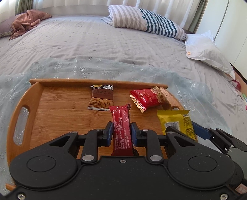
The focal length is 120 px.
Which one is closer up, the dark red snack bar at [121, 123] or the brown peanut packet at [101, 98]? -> The dark red snack bar is the nearer one.
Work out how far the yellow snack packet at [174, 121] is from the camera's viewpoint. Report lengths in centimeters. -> That's 18.4 cm.
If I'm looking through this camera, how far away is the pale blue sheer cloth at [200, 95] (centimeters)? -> Estimated at 33.0 cm.
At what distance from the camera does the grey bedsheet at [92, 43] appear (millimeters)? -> The grey bedsheet at [92, 43] sits about 479 mm away.
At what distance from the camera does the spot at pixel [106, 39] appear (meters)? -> The camera is 0.546 m from the spot at pixel [106, 39].
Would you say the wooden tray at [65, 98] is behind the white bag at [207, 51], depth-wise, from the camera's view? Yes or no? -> No
